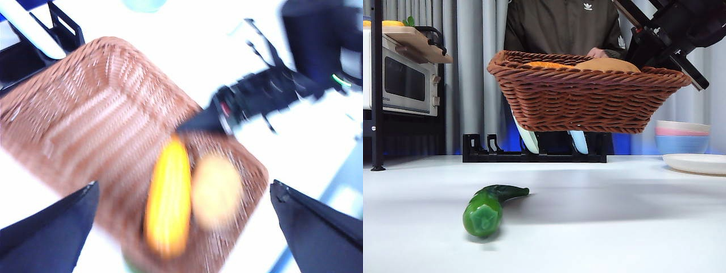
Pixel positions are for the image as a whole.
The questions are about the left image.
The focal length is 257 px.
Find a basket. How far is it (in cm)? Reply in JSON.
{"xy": [91, 126], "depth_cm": 37.6}
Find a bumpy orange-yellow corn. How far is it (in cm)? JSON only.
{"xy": [167, 196], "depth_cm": 29.0}
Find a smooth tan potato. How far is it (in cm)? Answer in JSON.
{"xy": [216, 190], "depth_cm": 31.4}
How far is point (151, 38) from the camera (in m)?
0.625
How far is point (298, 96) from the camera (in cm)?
25.9
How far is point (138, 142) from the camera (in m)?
0.384
